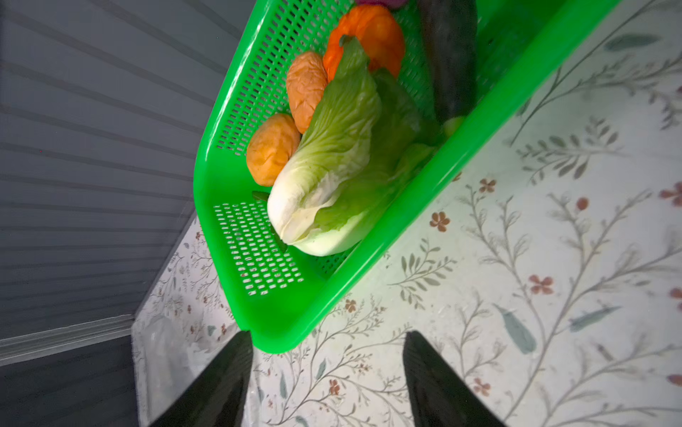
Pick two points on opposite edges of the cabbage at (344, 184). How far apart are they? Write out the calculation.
True span ≈ 15.9 cm
Endpoints: (309, 254), (396, 82)
Span in the image = sqrt((396 - 309)^2 + (254 - 82)^2) = 193 px
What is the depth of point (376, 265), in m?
0.249
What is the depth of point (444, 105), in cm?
17.3
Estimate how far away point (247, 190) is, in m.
0.340
